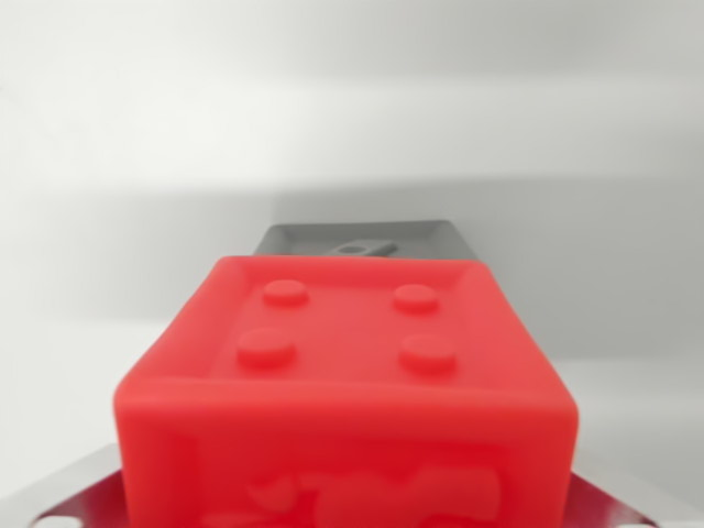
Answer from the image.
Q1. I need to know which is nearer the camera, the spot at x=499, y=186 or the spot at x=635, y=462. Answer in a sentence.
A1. Of the two, the spot at x=499, y=186 and the spot at x=635, y=462, the one nearest the camera is the spot at x=499, y=186.

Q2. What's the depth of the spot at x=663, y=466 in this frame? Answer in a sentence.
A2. From the viewpoint of this photo, the spot at x=663, y=466 is 188mm away.

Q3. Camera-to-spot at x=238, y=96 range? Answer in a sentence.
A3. The z-distance from the camera to the spot at x=238, y=96 is 156mm.

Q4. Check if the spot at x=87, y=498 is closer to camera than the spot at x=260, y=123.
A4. Yes.

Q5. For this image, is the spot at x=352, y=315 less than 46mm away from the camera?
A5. No.

